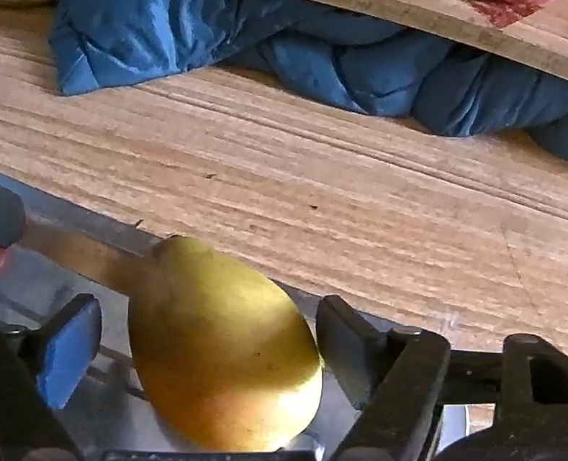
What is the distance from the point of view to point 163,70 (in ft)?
0.839

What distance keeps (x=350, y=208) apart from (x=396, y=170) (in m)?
0.033

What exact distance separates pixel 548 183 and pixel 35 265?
0.238m

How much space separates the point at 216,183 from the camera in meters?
0.227

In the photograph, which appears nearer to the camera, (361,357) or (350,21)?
(361,357)

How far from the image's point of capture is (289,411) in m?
0.125

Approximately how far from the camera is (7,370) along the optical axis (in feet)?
0.246

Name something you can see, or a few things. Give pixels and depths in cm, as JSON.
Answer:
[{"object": "pear", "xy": [227, 350], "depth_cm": 12.0}]

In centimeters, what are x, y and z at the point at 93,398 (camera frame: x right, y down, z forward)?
(-6.2, 5.8, 16.9)

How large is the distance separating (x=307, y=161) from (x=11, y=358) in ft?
0.585

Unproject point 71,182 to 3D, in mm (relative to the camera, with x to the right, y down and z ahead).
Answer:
(-91, -20, 219)

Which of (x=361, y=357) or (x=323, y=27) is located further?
(x=323, y=27)

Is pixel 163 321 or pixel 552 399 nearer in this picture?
pixel 552 399

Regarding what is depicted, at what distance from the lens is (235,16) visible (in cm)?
24.4

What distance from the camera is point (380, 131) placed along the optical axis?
25.5 centimetres

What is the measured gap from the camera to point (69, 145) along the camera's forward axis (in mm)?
230

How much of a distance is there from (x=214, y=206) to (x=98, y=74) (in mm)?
95

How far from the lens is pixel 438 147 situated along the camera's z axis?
253 millimetres
